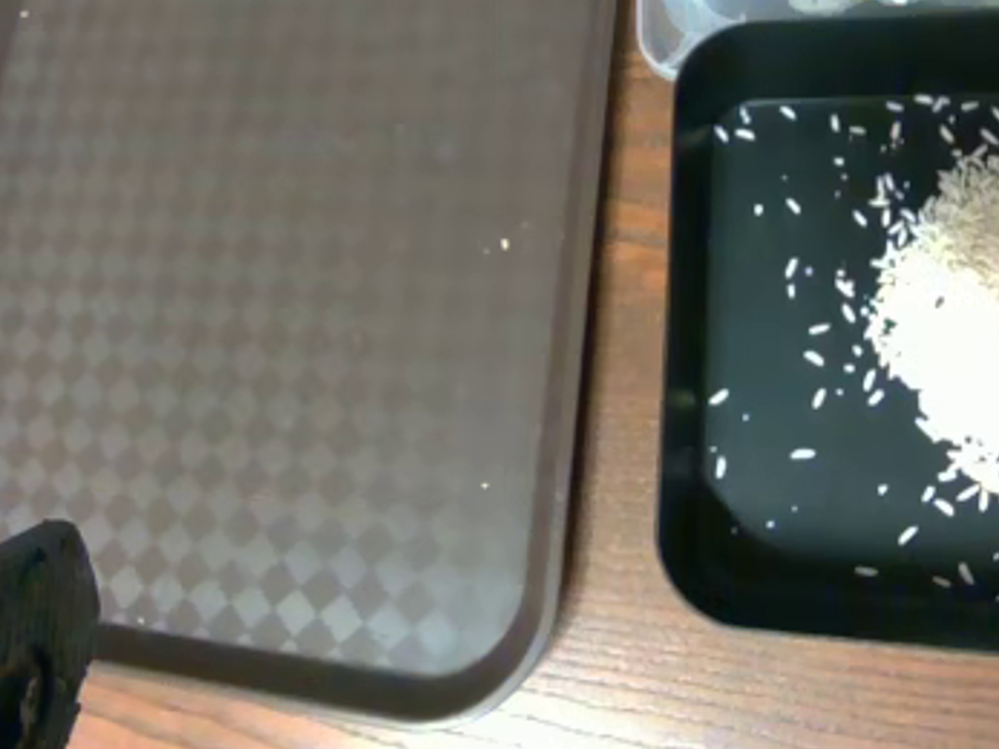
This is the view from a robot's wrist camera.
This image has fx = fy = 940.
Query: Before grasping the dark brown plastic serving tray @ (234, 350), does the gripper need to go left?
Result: Yes.
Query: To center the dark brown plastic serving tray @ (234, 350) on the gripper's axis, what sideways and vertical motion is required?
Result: Left by 4.7 inches, down by 4.2 inches.
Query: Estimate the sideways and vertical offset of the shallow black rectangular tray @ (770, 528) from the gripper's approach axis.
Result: Right by 2.8 inches, down by 5.0 inches.
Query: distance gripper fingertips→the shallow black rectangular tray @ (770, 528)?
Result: 8.7 inches.
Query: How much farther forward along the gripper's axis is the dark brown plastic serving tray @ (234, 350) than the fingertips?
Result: 9.5 inches.
